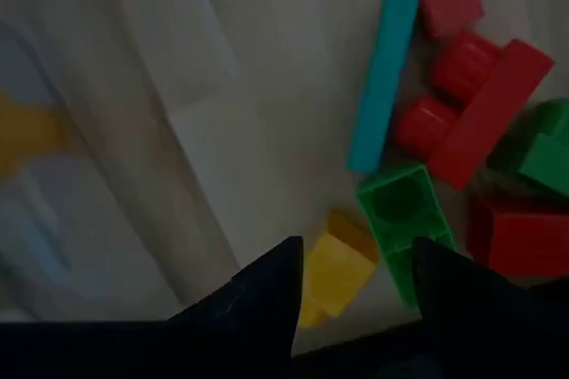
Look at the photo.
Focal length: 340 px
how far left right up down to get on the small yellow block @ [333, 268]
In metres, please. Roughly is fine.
left 0.01 m, down 0.04 m
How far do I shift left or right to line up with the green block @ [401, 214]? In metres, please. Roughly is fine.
right 0.03 m
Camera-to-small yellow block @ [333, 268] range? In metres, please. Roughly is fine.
0.17 m
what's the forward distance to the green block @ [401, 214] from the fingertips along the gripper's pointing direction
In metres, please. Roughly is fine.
0.06 m
